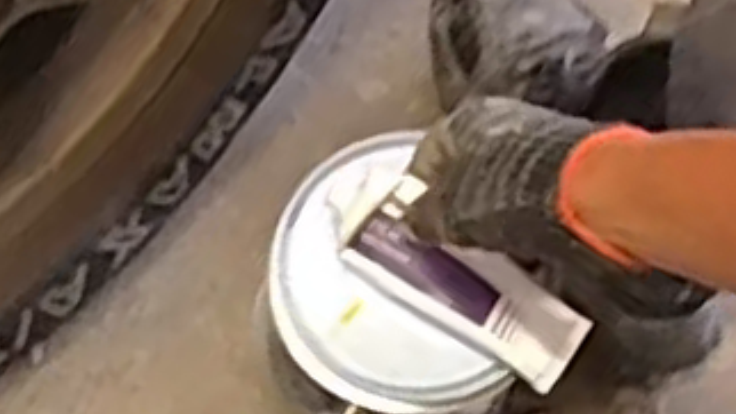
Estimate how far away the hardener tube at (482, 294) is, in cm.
67.1
